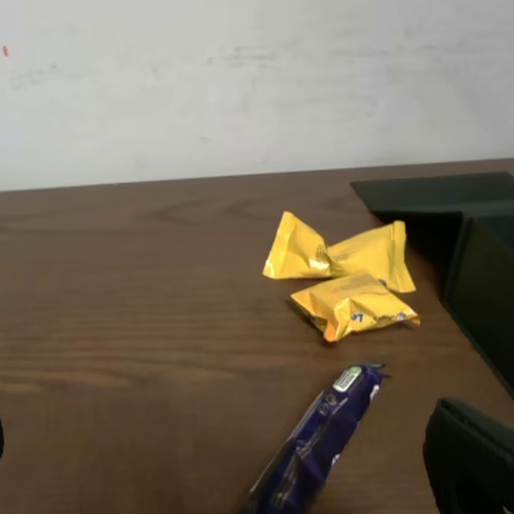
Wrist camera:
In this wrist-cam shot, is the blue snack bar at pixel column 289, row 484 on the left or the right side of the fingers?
Right.

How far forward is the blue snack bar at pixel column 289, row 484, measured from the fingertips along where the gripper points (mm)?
85 mm.

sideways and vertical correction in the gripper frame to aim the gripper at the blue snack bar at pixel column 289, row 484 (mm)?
40 mm right and 129 mm down.

